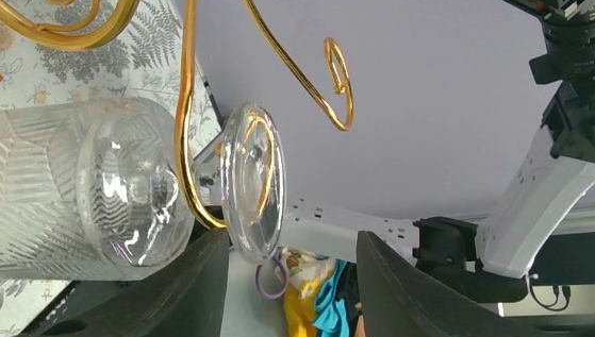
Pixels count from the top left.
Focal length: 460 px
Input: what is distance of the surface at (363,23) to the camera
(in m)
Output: 0.749 meters
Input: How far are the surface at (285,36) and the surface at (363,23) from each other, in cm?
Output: 13.4 centimeters
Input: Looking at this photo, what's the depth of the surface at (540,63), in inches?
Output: 15.7 inches
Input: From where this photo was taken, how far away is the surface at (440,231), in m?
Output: 0.502 meters
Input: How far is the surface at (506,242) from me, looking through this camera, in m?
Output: 0.476 meters
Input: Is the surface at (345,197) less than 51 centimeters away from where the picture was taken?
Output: No
